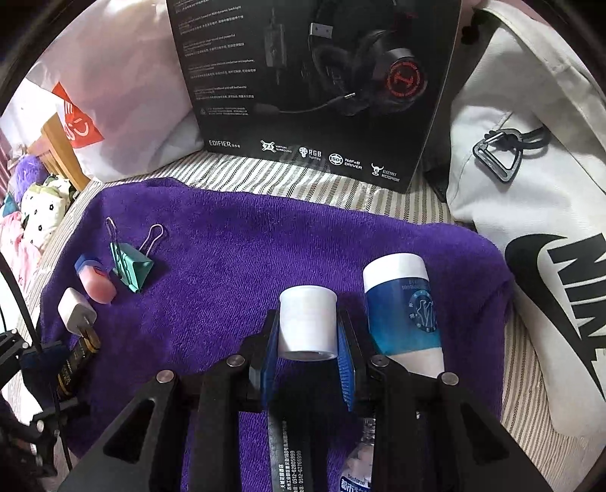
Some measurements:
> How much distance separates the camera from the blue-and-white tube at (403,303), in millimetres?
97
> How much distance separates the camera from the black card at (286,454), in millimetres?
81
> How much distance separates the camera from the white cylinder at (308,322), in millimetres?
100
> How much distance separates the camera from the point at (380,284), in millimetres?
105
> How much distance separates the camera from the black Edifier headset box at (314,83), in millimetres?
128
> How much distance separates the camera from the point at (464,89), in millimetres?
100
